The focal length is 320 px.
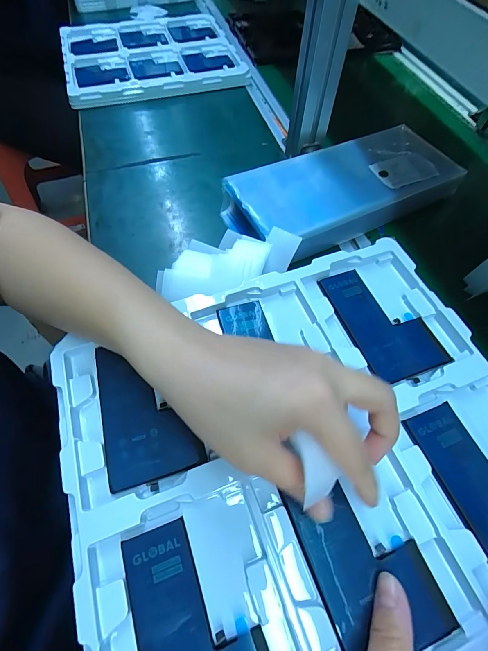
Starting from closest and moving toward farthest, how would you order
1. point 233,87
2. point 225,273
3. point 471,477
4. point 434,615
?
1. point 434,615
2. point 471,477
3. point 225,273
4. point 233,87

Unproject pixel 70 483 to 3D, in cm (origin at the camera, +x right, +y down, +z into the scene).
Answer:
(-11.2, 10.2, 20.8)

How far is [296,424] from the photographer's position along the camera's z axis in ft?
0.528

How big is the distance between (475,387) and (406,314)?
75mm

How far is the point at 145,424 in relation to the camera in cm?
23.3

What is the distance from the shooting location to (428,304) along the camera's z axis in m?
0.283

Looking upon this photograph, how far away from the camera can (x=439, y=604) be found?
18.7 centimetres

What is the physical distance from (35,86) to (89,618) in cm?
105.3

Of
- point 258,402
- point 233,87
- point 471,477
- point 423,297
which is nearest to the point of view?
point 258,402

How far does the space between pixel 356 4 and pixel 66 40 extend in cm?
61.9

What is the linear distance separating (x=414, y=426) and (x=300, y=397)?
130mm

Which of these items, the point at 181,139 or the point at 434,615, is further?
the point at 181,139

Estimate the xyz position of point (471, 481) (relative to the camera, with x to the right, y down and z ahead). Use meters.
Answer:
(0.151, 0.104, 0.216)

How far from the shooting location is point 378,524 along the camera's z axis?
206 mm

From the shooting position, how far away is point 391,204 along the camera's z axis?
0.403 meters

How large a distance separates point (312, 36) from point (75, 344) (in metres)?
0.420

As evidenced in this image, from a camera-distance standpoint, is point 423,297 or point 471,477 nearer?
point 471,477

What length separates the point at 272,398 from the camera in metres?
0.157

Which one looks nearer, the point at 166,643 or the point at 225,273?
the point at 166,643

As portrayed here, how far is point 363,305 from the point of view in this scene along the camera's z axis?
284mm

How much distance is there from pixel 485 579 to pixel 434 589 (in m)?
0.030

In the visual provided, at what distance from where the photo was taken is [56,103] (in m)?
0.819

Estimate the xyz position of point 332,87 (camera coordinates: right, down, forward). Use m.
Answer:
(0.111, -0.299, 0.408)
